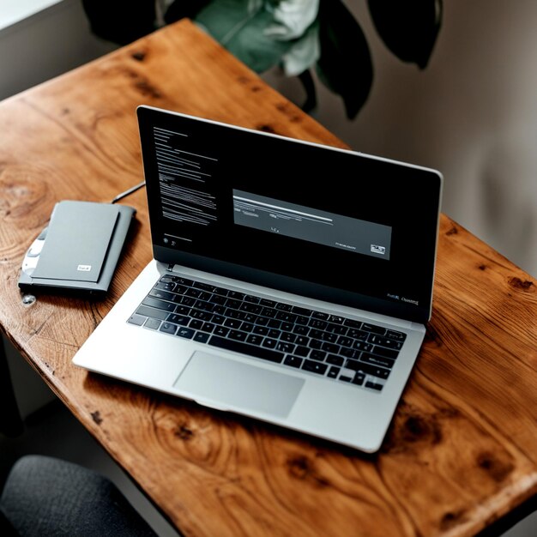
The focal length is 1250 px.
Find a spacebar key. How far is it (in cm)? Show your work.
Position in the image: (246, 349)
Edges: (209, 340), (282, 359)
Size in pixels = sqrt((282 - 209)**2 + (359 - 340)**2) = 75 px
Actual size ~ 7.7 cm
Distance = focal length * actual size / size in pixels = 1250 * 7.7 / 75 = 128.3 cm
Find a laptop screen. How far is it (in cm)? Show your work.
Position in the image: (292, 214)
Edges: (145, 168), (433, 258)
Size in pixels = sqrt((433 - 145)**2 + (258 - 168)**2) = 302 px
Actual size ~ 31.0 cm
Distance = focal length * actual size / size in pixels = 1250 * 31.0 / 302 = 128.3 cm
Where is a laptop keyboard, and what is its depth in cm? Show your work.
Position in the image: (272, 331)
Edges: (143, 300), (393, 359)
Size in pixels = sqrt((393 - 143)**2 + (359 - 300)**2) = 257 px
Actual size ~ 26.6 cm
Distance = focal length * actual size / size in pixels = 1250 * 26.6 / 257 = 129.4 cm
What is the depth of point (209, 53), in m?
1.658
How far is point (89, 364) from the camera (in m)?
1.284
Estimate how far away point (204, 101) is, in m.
1.584
